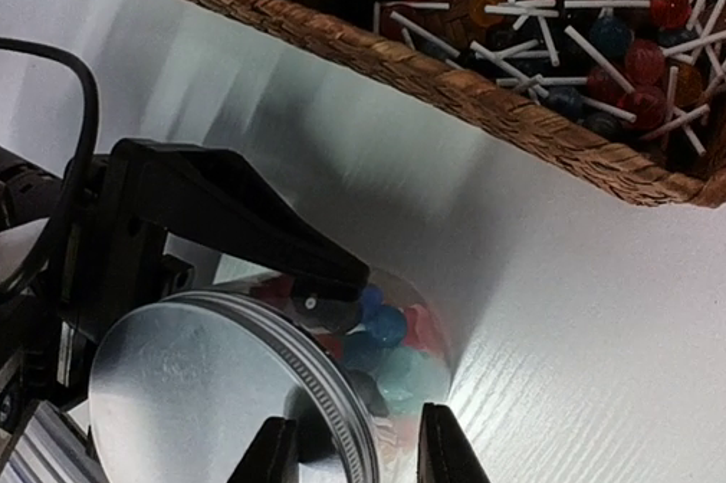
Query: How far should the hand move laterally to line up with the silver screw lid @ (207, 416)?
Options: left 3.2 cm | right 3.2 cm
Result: left 3.2 cm
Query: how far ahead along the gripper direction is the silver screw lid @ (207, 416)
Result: 0.9 cm
